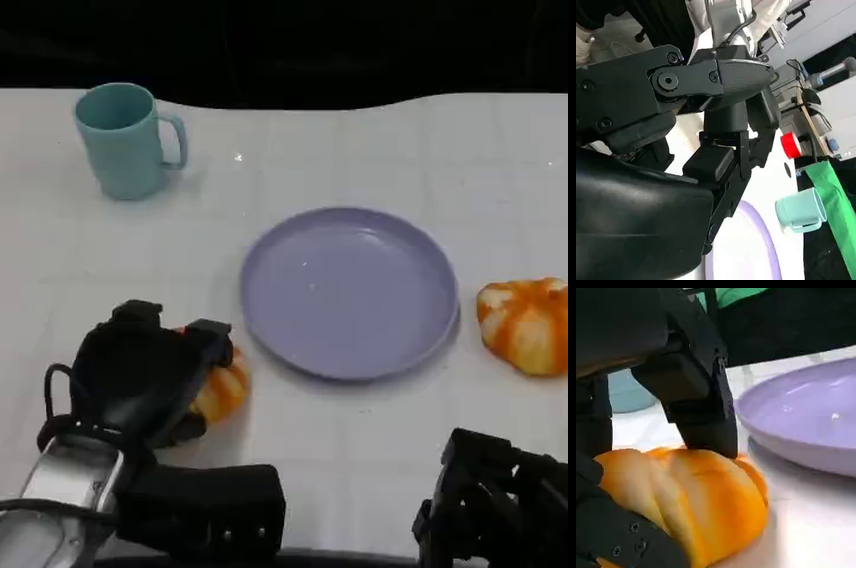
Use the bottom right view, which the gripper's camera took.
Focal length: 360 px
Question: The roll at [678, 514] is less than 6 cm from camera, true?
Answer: No.

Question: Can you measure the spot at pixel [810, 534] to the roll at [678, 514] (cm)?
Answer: Estimated: 6.5 cm.

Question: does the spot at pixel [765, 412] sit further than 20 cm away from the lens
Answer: Yes.

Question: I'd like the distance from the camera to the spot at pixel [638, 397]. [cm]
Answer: Depth: 38.2 cm.

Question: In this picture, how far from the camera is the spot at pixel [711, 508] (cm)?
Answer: Looks like 13.1 cm.

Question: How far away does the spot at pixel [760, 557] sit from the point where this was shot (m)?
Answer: It's about 0.147 m away.

